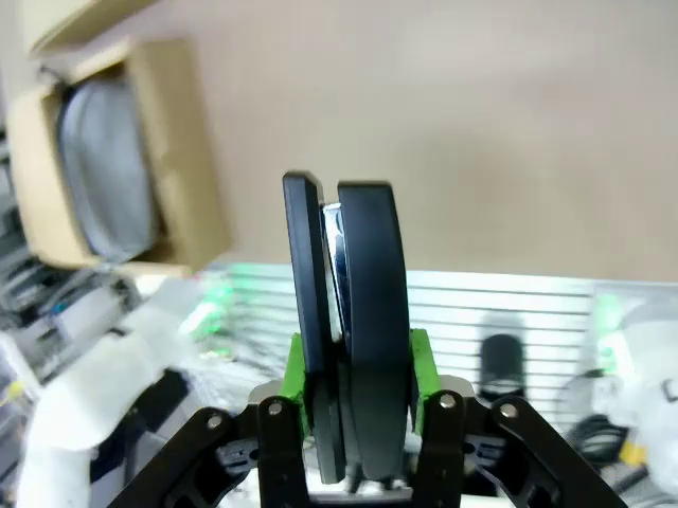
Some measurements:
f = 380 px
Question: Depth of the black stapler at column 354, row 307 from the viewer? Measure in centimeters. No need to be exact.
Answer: 12

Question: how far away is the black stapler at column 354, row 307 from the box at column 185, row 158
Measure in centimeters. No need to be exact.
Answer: 29

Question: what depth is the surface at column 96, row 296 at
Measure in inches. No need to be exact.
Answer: 82

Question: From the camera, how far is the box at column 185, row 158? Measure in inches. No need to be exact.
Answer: 13

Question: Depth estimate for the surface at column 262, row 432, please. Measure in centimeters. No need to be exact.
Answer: 9

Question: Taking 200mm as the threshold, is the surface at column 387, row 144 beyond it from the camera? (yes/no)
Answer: Yes

